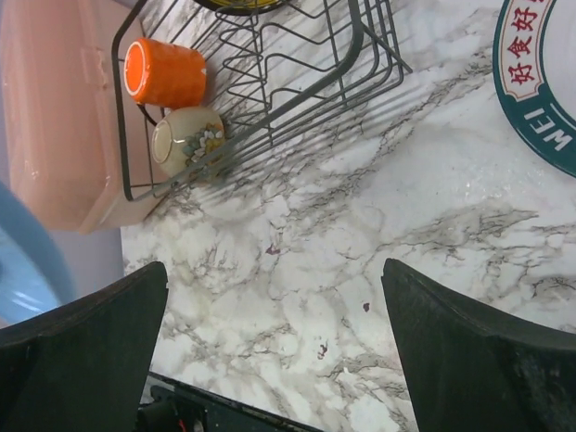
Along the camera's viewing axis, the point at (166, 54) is 47.8 cm out.
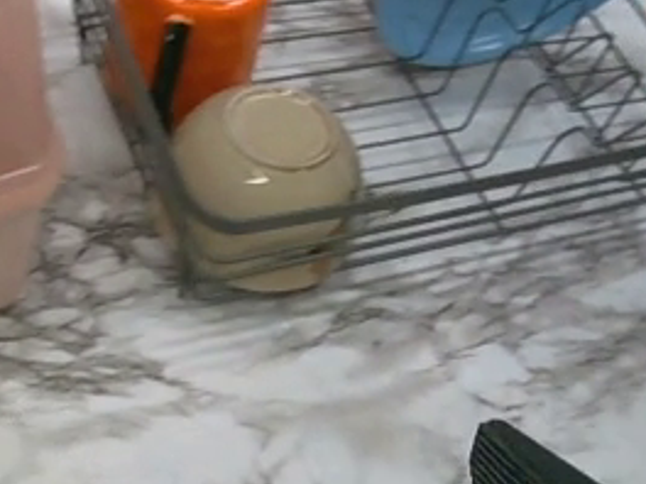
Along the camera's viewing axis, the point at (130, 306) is 49.3 cm out.
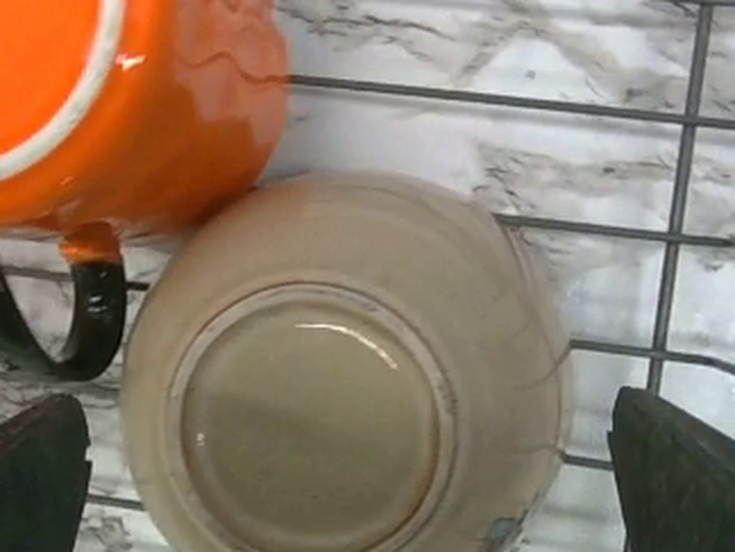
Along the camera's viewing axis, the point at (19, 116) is 15.6 cm out.
